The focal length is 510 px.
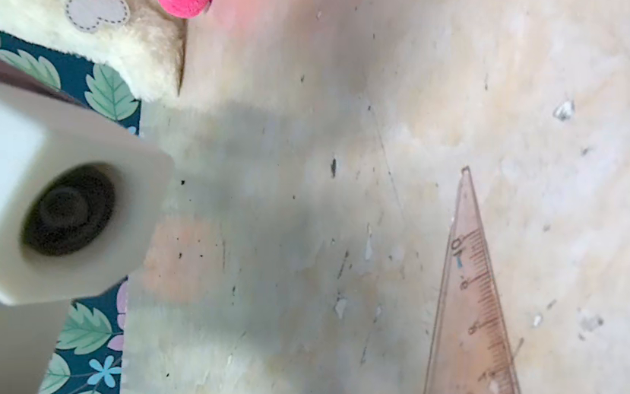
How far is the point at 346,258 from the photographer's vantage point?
0.153 metres

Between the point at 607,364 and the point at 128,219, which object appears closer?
the point at 607,364

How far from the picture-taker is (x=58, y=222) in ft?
0.369

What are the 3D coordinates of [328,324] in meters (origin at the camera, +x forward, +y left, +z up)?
(0.158, -0.004, -0.036)

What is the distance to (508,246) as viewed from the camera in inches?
3.59

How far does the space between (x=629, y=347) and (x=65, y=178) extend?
10.5 cm

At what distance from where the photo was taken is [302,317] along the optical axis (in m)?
0.176

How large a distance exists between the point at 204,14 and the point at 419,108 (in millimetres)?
251

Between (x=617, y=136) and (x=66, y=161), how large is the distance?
95 mm

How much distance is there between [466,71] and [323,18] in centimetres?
9.4

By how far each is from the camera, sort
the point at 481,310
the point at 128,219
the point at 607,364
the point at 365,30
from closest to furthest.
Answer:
the point at 607,364 → the point at 481,310 → the point at 128,219 → the point at 365,30

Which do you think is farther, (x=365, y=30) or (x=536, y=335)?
(x=365, y=30)

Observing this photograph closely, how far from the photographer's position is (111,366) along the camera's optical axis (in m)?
0.640

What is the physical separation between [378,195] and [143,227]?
54mm

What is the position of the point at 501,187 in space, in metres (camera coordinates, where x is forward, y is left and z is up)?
(0.096, -0.036, 0.002)

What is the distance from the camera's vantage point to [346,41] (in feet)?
0.572

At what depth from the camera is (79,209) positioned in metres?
0.114

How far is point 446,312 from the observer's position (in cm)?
10.5

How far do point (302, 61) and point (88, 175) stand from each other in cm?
10.9

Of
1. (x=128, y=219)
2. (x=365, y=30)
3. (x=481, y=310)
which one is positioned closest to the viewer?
(x=481, y=310)

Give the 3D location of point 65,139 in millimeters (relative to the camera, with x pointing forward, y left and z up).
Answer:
(108, 39, 8)

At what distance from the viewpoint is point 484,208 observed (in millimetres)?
99
